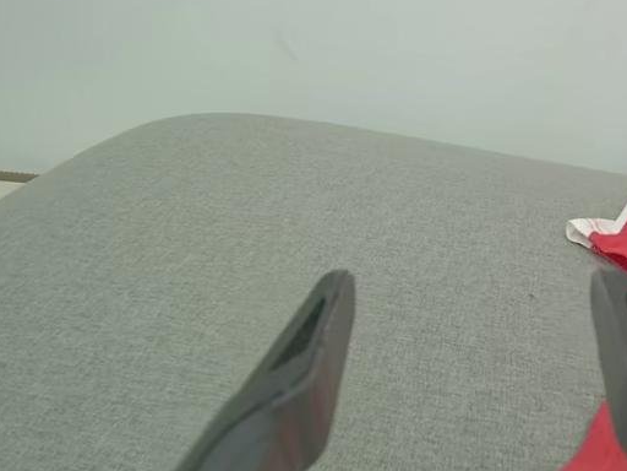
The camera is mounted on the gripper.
In this image, the depth of the surface at (115, 44) is roughly 0.680 m.
In this image, the depth of the surface at (259, 432) is roughly 0.078 m.
In this image, the depth of the surface at (312, 333) is roughly 0.094 m.
